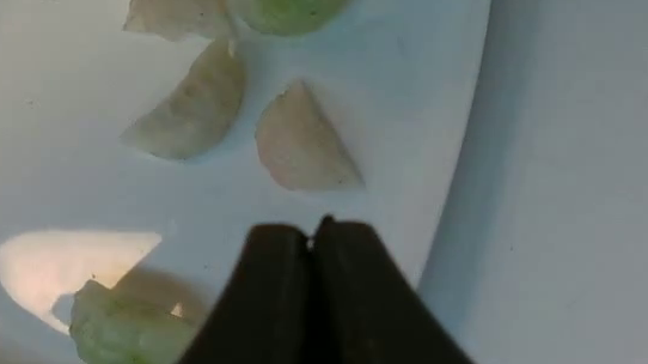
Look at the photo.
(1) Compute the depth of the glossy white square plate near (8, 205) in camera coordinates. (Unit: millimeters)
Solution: It's about 444 mm away.
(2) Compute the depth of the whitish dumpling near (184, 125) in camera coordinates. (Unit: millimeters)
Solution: It's about 418 mm away.
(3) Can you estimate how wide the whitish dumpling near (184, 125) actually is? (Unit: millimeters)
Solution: Close to 26 mm.
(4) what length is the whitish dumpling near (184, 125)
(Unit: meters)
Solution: It measures roughly 0.050 m.
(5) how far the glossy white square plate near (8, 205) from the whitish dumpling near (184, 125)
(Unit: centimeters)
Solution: It's about 8.6 cm.
